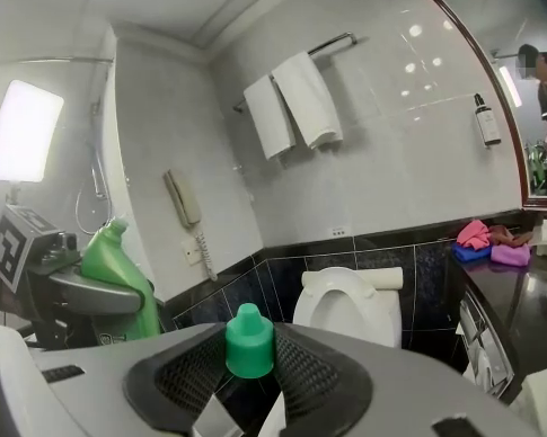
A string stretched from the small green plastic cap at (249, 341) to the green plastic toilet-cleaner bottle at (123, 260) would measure 165 millimetres.
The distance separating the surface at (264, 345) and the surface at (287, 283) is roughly 849 millimetres.
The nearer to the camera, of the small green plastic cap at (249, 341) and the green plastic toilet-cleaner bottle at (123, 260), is the small green plastic cap.
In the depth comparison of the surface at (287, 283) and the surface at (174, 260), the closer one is the surface at (174, 260).
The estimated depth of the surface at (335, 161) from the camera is 656 millimetres.
